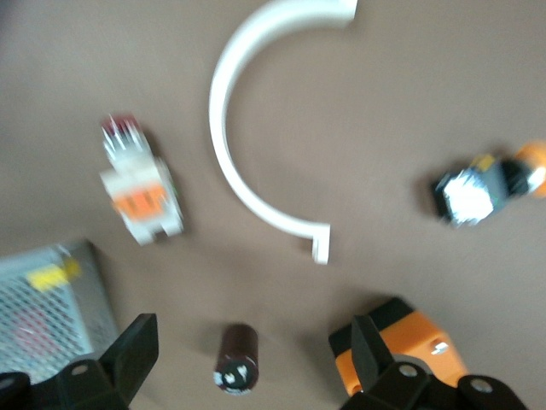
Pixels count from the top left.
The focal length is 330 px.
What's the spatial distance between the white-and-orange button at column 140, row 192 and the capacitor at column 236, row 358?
0.127 m
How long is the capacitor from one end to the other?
0.053 m
